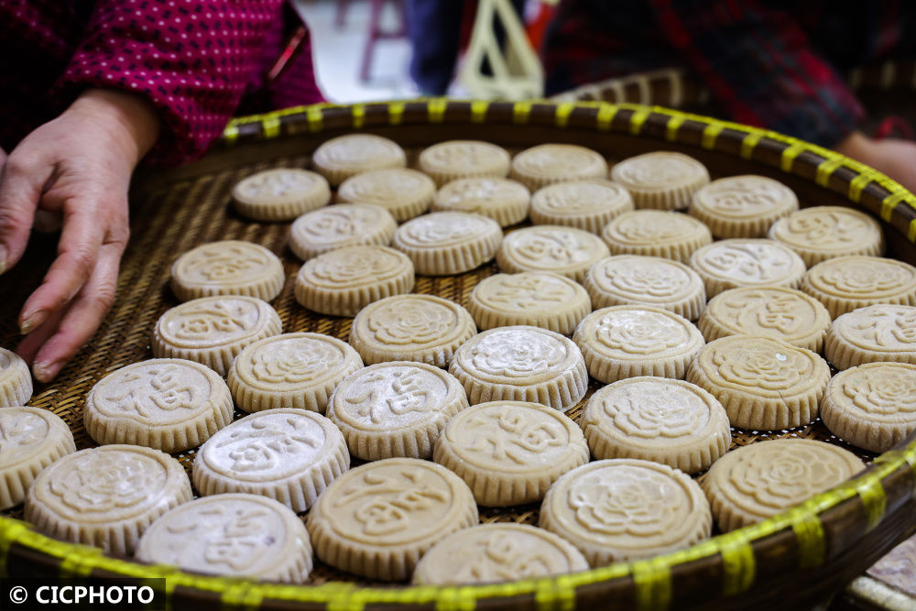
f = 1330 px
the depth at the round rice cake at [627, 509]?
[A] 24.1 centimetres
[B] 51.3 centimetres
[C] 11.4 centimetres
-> [B]
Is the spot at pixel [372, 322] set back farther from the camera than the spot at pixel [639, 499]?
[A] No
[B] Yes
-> [B]
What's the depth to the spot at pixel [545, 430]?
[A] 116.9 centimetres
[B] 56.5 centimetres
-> [B]
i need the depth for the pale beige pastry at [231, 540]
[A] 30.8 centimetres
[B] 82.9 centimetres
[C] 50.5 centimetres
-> [C]
